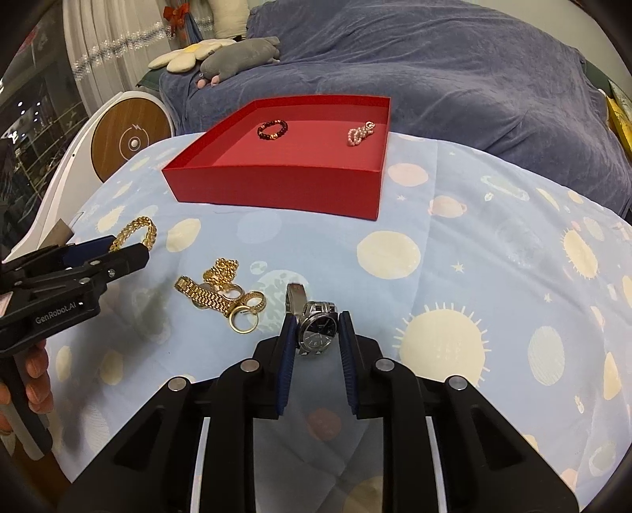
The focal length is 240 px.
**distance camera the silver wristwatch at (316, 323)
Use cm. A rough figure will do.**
12 centimetres

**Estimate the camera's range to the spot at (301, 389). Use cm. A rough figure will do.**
13 centimetres

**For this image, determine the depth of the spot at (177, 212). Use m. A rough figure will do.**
0.25 metres

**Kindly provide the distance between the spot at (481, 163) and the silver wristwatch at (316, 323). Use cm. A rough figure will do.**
29 centimetres

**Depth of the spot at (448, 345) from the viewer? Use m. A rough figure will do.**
0.13 metres

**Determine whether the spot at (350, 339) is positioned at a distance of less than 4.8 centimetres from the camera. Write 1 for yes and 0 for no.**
0

